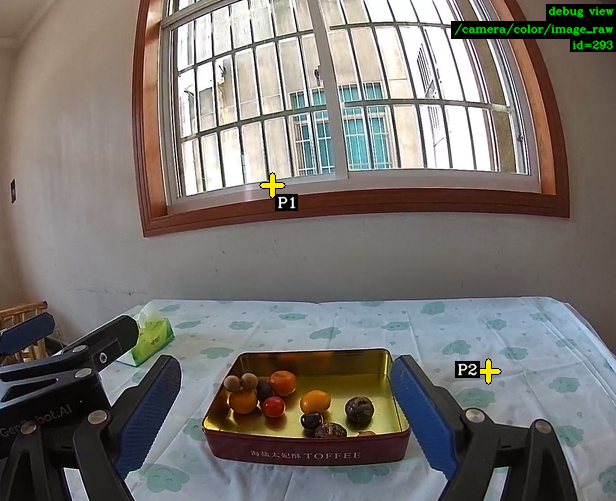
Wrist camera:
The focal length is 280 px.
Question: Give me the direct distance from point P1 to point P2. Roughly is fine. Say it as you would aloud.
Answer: eighty-two centimetres

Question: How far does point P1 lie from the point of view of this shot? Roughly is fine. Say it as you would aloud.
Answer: ninety-three centimetres

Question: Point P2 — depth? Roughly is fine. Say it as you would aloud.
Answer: thirty-six centimetres

